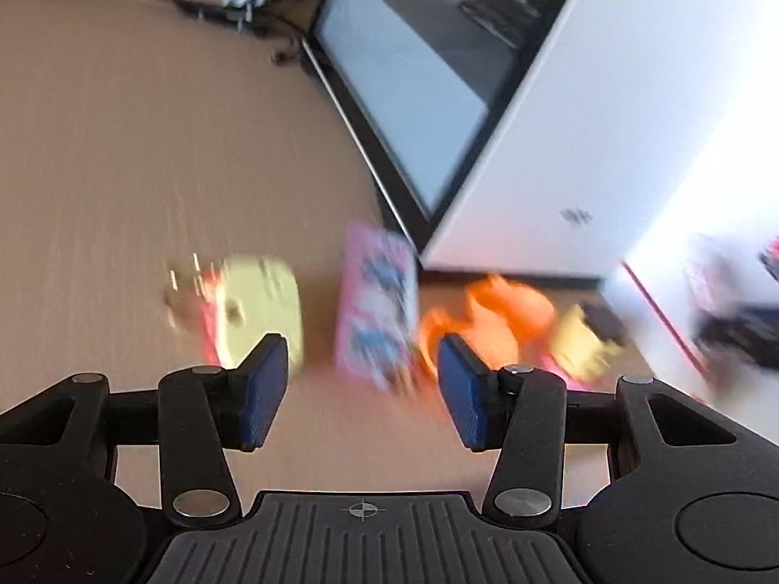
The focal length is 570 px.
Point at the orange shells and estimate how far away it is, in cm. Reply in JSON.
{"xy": [488, 316], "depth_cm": 31.6}
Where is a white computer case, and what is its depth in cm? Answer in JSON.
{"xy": [652, 24], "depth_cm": 28.8}
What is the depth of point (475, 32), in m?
0.332
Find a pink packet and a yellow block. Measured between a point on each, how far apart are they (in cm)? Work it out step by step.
Pink packet: at (378, 308), depth ≈ 29.7 cm
Yellow block: at (262, 308), depth ≈ 26.4 cm
Gap across the image ≈ 5.7 cm
Depth gap = 29.7 - 26.4 = 3.3 cm
Distance = √(gap across the image² + depth gap²) = √(5.7² + 3.3²) = 6.6 cm
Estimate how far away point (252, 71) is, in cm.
52.9
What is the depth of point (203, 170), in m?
0.374
